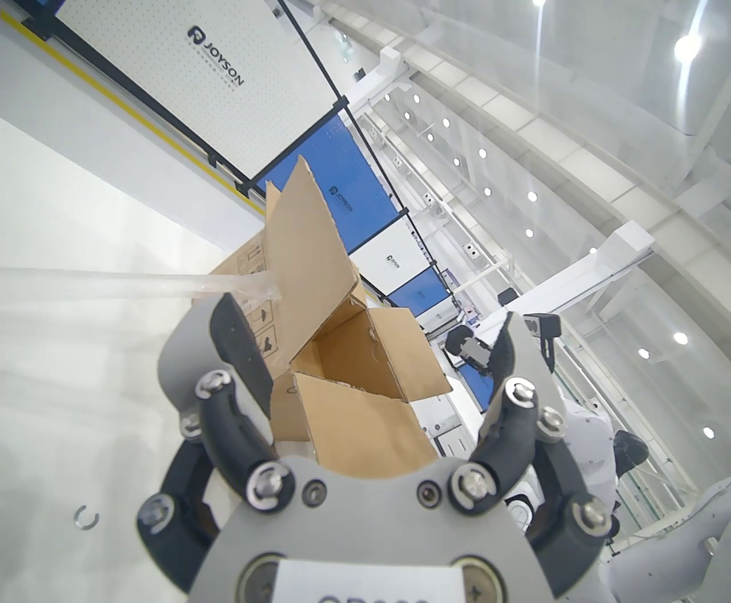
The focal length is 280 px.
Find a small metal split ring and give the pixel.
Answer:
(85, 519)

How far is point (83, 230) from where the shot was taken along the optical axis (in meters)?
0.321

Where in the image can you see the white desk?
(68, 400)

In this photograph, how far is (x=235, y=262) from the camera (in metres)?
0.388

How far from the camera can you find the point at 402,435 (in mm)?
371

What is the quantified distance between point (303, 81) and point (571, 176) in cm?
489.9

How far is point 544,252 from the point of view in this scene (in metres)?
6.109

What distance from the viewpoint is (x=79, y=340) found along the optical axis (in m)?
0.259

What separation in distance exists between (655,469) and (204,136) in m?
8.884

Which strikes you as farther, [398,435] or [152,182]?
[152,182]

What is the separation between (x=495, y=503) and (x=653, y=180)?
6188 mm

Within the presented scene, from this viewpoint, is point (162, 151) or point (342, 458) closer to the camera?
point (342, 458)

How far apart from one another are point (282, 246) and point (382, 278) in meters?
3.718

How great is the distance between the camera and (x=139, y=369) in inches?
11.61

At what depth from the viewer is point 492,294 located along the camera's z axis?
21.543ft

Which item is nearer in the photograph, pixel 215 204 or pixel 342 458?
pixel 342 458

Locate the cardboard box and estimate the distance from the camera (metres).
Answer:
[354, 416], 0.299 metres

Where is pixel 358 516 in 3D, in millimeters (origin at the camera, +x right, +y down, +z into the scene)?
(-3, 43, 53)

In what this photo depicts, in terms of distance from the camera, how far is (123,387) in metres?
0.271

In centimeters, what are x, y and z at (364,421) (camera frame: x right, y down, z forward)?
(-0.7, 13.7, 31.2)
